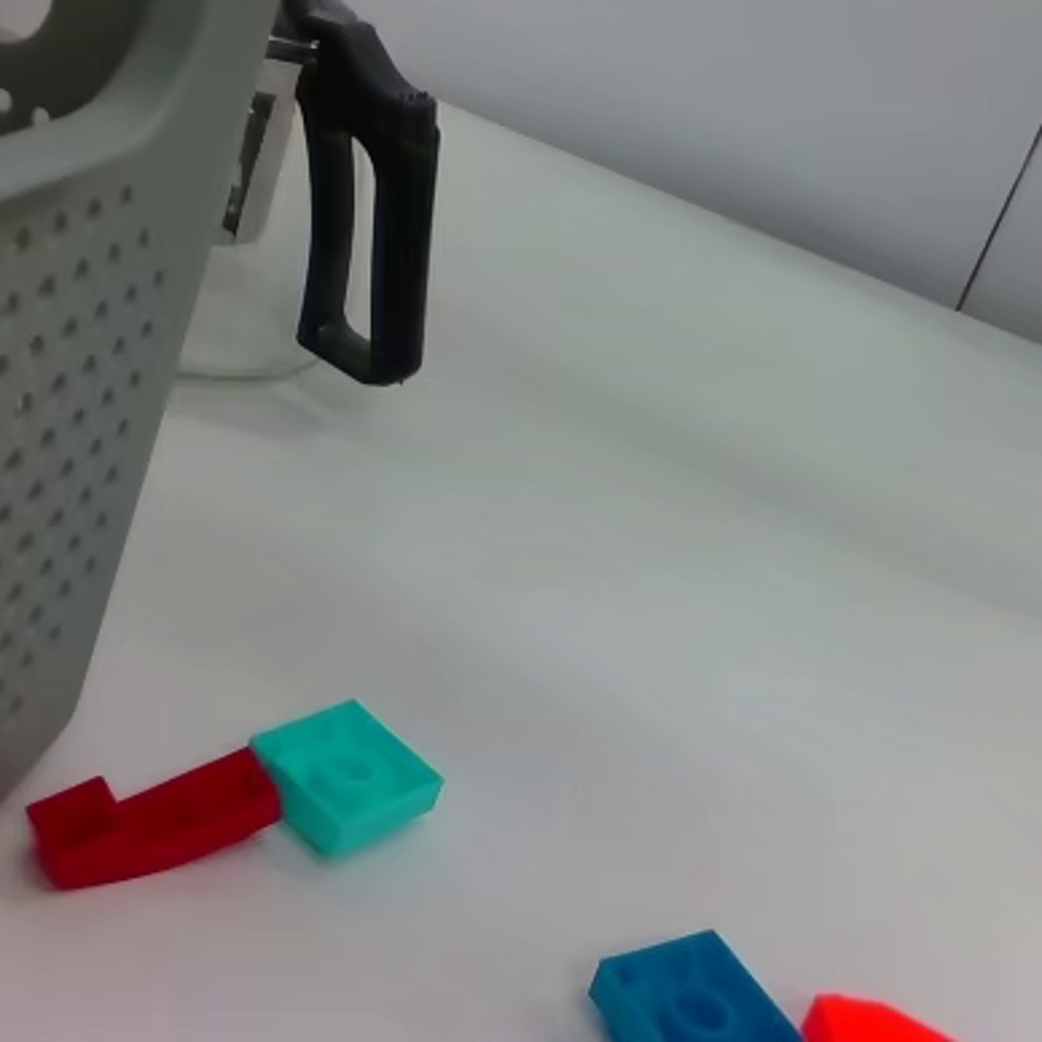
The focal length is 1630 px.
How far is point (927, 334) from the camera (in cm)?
81.3
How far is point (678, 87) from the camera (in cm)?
87.5
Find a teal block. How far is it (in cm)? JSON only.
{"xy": [350, 780], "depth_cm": 35.7}
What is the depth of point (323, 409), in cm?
53.4
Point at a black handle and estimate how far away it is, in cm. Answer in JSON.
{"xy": [355, 100], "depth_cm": 48.1}
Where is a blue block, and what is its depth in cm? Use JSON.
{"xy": [683, 989], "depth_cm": 33.4}
